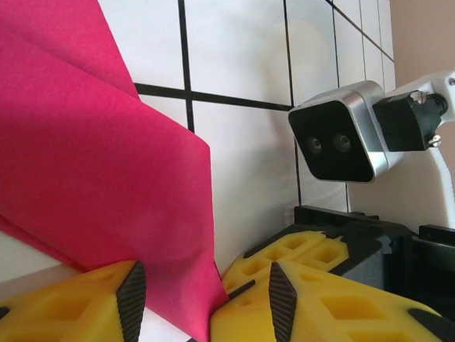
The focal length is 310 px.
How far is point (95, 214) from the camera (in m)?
0.092
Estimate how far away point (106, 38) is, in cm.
9.9
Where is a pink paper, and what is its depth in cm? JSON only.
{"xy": [74, 161], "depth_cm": 8.7}
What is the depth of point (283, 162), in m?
0.191
